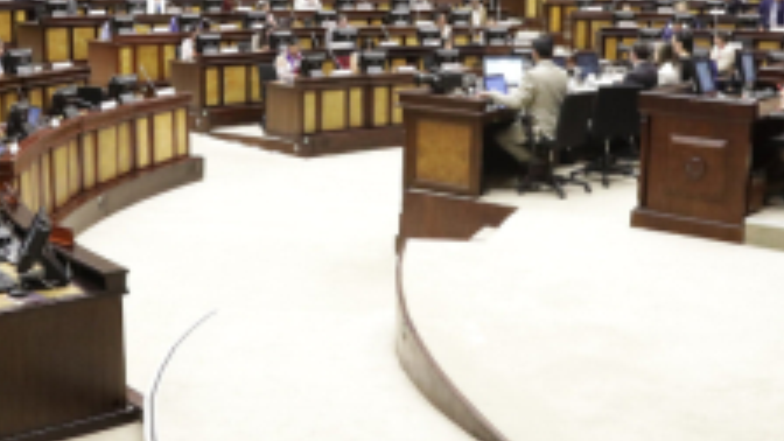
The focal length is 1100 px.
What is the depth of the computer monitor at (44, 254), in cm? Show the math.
Edge pixels: (36, 212), (62, 286)
Real size ≈ 38.7 cm
Apparent size = sqrt((62 - 36)^2 + (286 - 212)^2) = 78 px
Depth = focal length * real size / apparent size = 1100 * 38.7 / 78 = 545.8 cm
